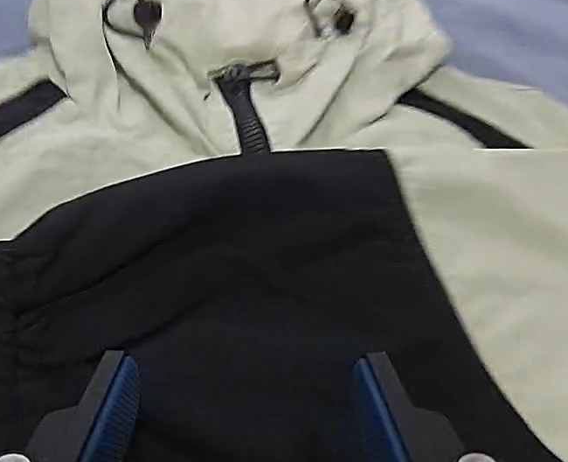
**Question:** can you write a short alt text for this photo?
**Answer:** a gripper reaches over a pale green and black hooded jacket laid on a bluish surface.

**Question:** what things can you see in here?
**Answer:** there's a pale green and black hooded jacket with a zipper and drawcords, a bluish surface under it, and two gripper fingers with blue pads.

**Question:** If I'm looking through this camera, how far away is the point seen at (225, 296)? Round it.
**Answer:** That's 22 cm.

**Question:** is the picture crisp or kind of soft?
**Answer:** it's kind of soft and a bit blurry, with little fine detail.

